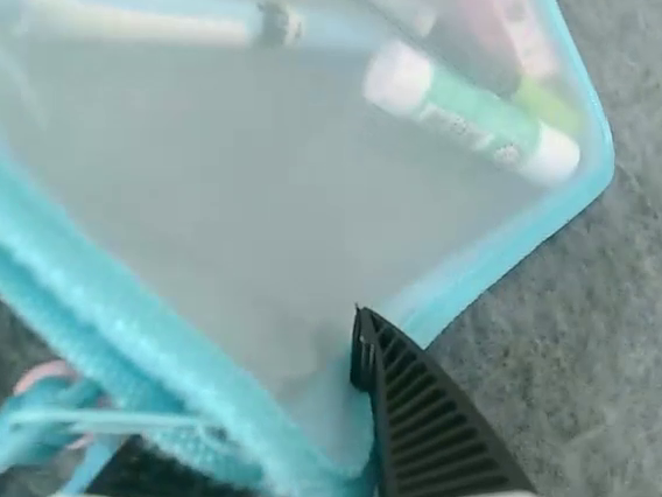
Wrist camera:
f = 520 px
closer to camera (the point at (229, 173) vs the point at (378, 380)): The point at (378, 380).
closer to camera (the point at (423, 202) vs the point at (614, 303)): The point at (423, 202).
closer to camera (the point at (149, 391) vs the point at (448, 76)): The point at (149, 391).
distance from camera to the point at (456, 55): 7 in.
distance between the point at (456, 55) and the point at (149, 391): 6 in.
